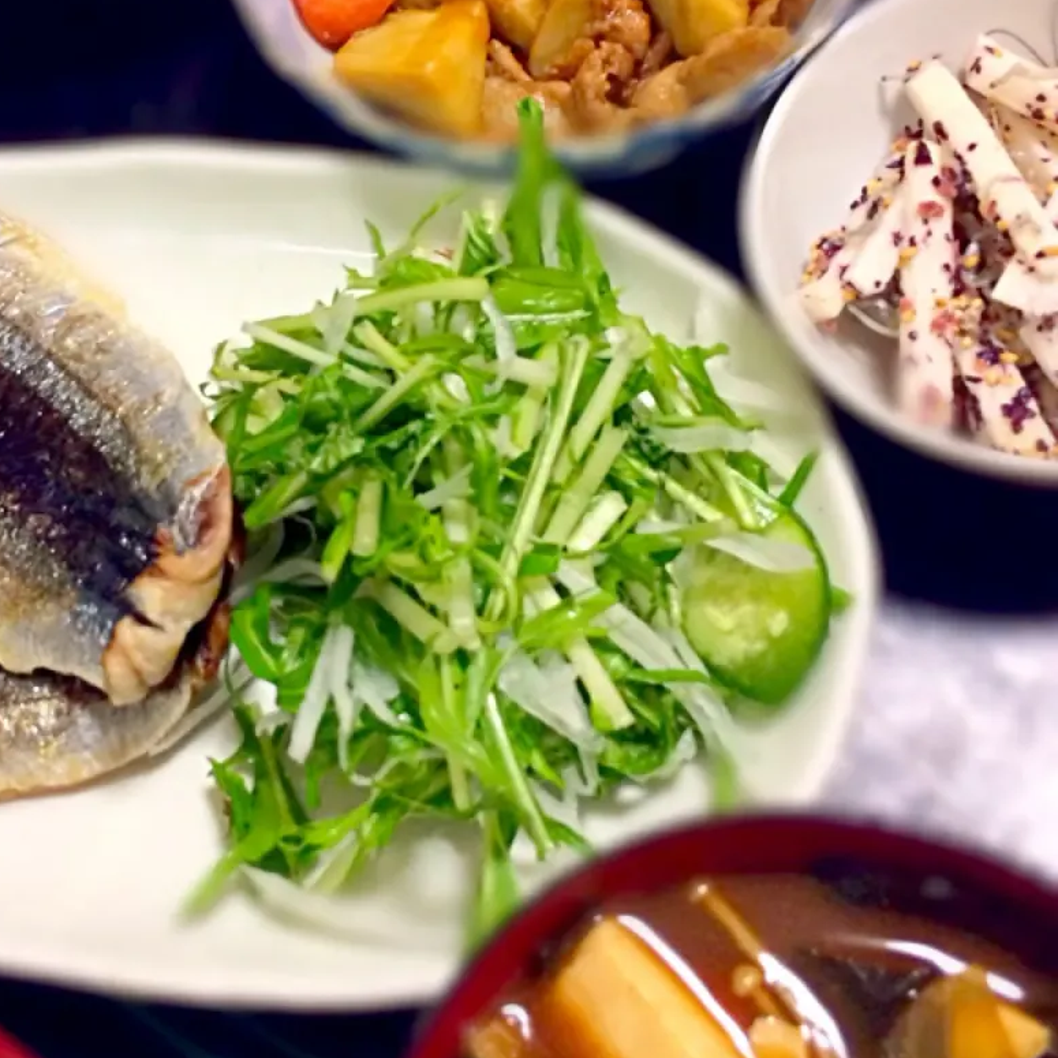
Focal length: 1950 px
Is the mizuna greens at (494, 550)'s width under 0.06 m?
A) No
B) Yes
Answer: A
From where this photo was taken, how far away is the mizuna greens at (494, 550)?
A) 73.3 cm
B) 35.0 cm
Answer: B
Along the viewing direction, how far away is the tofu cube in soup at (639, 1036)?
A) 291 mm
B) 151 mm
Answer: A
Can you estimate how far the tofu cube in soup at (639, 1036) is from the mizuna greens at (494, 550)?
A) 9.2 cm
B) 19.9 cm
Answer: A
